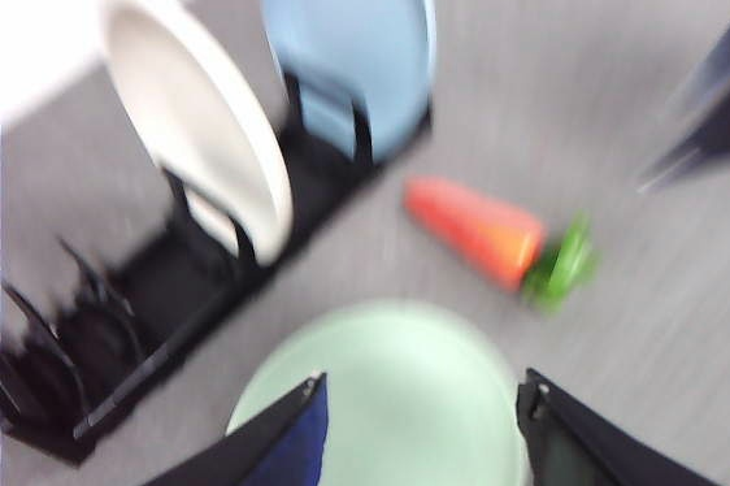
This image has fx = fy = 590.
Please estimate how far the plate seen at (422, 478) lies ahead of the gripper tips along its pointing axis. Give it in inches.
Approx. 7.9 in

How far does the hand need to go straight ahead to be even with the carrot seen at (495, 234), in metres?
Approx. 0.317 m

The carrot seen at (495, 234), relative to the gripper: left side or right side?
Right

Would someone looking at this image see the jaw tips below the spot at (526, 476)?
No

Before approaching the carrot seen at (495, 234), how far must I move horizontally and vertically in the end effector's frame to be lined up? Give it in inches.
2.1 in right, then 2.3 in down

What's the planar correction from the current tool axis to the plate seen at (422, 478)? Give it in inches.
0.1 in left, then 7.5 in down

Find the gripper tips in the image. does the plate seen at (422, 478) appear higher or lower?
Lower

